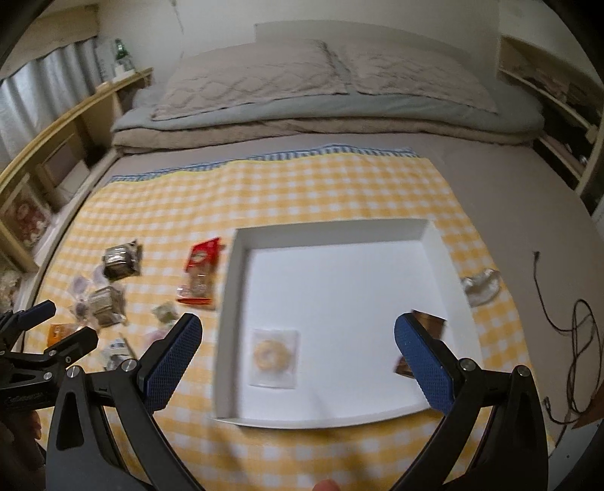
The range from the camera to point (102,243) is 401mm.
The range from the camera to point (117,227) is 433mm.
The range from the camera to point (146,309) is 313mm.
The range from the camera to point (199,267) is 343mm.
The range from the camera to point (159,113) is 632mm.
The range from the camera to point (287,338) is 285mm.
